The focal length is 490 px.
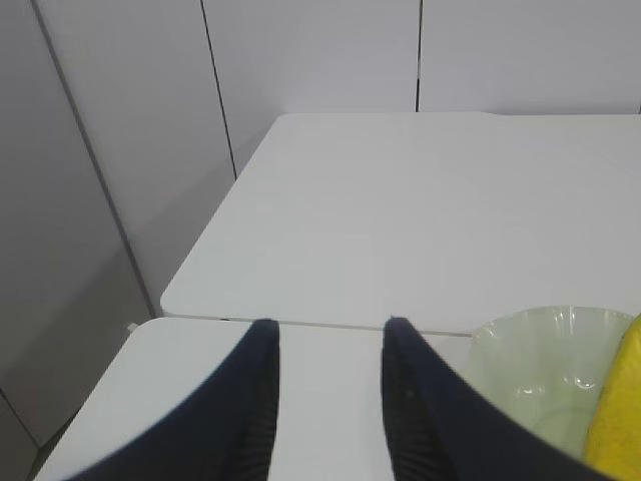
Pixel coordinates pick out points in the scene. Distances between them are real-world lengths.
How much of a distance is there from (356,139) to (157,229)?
23.93 inches

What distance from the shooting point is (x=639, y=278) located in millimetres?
522

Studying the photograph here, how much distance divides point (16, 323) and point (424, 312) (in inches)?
34.13

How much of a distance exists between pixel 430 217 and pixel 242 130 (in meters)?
0.523

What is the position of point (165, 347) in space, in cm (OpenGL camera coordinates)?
(-15.2, -12.1, -48.6)

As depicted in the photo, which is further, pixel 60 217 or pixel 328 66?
pixel 60 217

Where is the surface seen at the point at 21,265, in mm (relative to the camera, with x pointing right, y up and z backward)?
(-591, -81, -982)

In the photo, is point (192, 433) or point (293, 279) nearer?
point (192, 433)

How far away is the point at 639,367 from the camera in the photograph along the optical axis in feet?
1.214

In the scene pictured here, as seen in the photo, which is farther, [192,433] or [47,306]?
[47,306]

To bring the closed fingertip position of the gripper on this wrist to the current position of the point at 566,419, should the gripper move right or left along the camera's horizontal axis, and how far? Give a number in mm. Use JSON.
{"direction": "right", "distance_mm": 190}

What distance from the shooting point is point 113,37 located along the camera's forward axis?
953 mm

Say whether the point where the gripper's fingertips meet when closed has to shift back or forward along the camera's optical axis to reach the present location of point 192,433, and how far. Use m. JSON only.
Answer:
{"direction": "back", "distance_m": 0.048}

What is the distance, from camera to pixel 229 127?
1027mm

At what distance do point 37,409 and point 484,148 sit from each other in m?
1.050

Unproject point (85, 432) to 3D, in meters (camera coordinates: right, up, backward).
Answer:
(-0.194, -0.172, -0.411)

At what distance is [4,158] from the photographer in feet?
3.005

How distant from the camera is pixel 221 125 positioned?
3.374 feet

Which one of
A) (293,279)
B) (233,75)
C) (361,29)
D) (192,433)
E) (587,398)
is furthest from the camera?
(233,75)

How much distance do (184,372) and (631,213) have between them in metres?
0.559

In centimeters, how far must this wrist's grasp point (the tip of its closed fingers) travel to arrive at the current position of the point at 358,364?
34.6

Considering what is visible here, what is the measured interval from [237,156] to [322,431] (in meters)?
0.759

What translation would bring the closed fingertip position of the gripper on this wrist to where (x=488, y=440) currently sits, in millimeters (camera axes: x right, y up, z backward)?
(21, 5, 49)

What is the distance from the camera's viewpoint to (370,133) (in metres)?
0.889

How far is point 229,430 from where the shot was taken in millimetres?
73

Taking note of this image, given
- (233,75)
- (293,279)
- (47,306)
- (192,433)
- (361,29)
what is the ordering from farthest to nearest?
(47,306) > (233,75) > (361,29) > (293,279) > (192,433)

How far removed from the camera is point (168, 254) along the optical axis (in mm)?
1266
